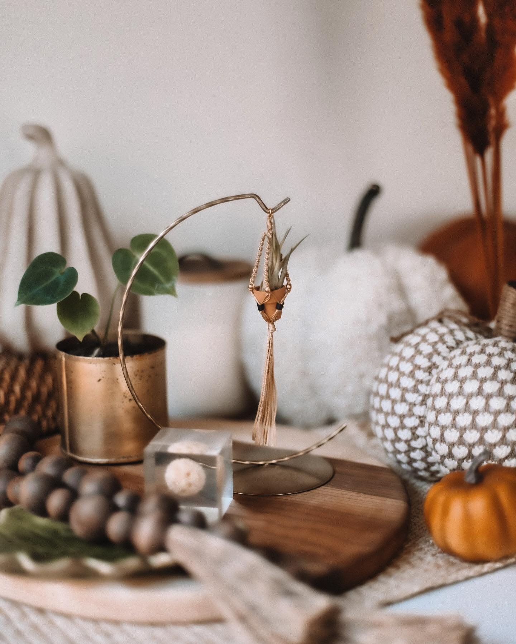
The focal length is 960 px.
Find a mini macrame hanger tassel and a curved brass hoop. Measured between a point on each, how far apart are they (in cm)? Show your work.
Mini macrame hanger tassel: at (270, 317), depth ≈ 58.1 cm
Curved brass hoop: at (125, 304), depth ≈ 60.5 cm
Offset in the image plane ≈ 9.1 cm
Depth offset = 60.5 - 58.1 = 2.4 cm
Distance = √(offset in the image plane² + depth offset²) = √(9.1² + 2.4²) = 9.4 cm
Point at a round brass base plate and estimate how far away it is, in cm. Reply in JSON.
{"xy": [277, 473], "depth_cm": 61.5}
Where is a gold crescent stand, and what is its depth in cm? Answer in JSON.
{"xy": [249, 458], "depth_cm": 63.9}
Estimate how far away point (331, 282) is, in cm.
72.3
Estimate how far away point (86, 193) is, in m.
0.714
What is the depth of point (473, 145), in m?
0.722
